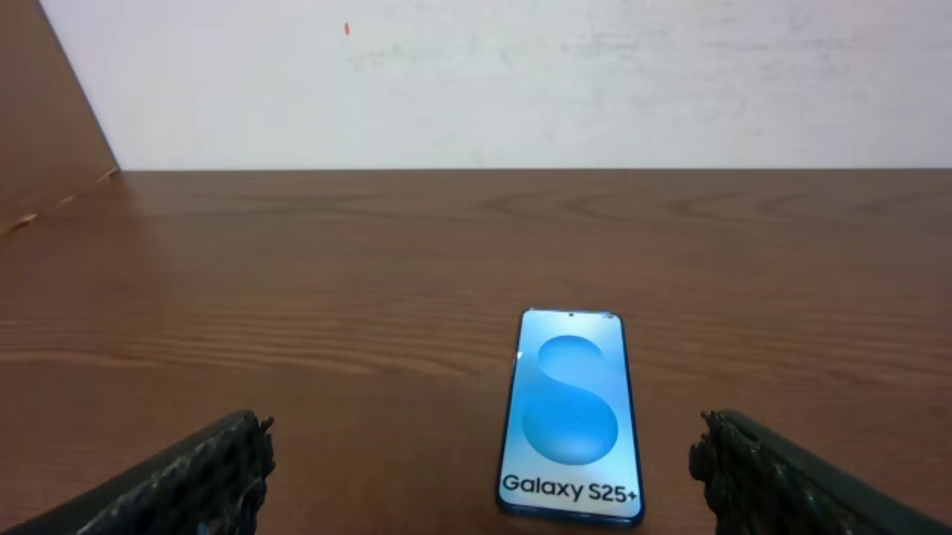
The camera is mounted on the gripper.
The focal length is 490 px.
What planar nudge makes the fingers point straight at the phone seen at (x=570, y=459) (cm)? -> 4.9 to the right, 13.5 down
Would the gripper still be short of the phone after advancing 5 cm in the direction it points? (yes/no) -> yes
